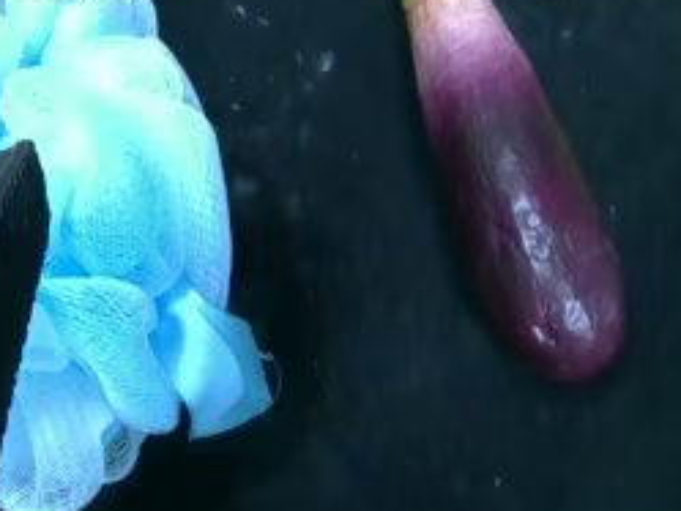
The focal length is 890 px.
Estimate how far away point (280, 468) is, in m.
0.256
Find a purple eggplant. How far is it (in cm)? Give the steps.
Location: (545, 263)
Opposite edges: (442, 176), (560, 126)
Apparent size = sqrt((560 - 442)**2 + (176 - 126)**2) = 128 px
Real size ~ 3.9 cm
Distance = focal length * real size / apparent size = 890 * 3.9 / 128 = 27.1 cm
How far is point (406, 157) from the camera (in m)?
0.299
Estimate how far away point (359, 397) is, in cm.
26.7
